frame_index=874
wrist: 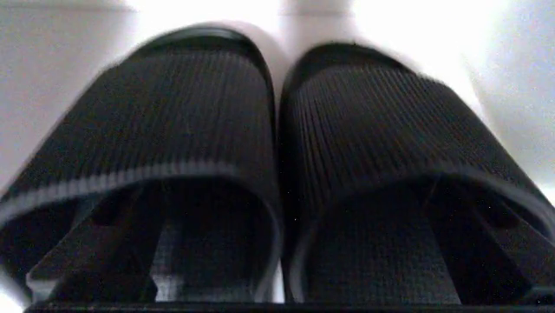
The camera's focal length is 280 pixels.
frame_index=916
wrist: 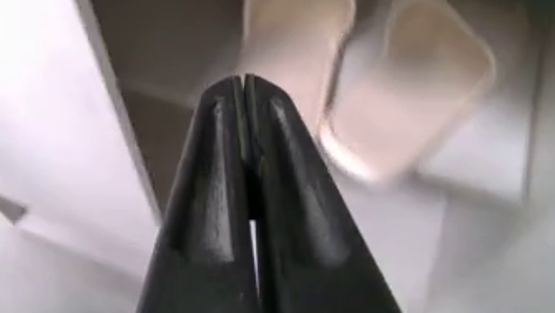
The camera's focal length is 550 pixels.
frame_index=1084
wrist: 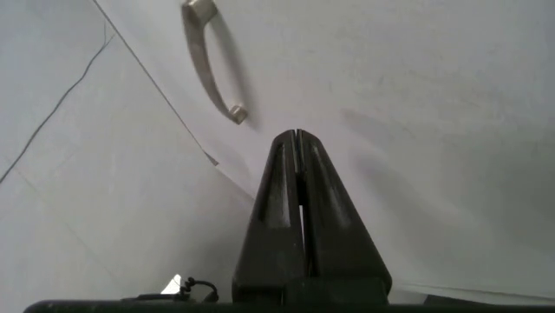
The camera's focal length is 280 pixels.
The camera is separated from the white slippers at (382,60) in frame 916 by 37 centimetres.
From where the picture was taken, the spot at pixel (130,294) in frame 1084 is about 75 centimetres away.
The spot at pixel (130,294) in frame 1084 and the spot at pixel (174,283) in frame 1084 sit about 12 centimetres from each other.
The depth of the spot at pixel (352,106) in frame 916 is 36 centimetres.
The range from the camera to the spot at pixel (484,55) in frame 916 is 36 centimetres.
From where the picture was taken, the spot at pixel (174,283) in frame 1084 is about 75 centimetres away.
